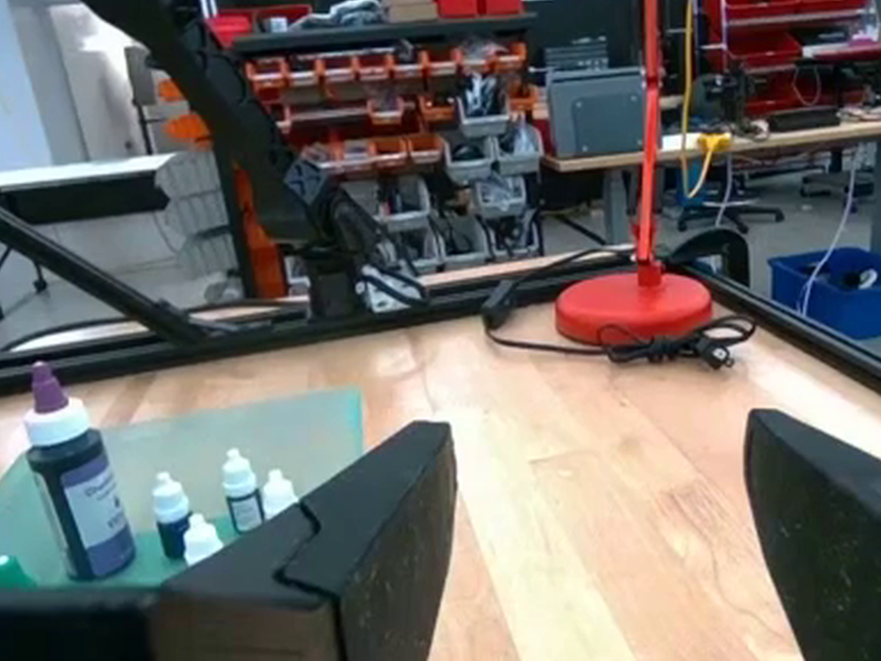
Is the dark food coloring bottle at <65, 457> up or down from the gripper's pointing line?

down

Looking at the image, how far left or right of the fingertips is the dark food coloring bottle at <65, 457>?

242 mm to the left

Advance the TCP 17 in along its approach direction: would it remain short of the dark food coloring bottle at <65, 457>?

nope

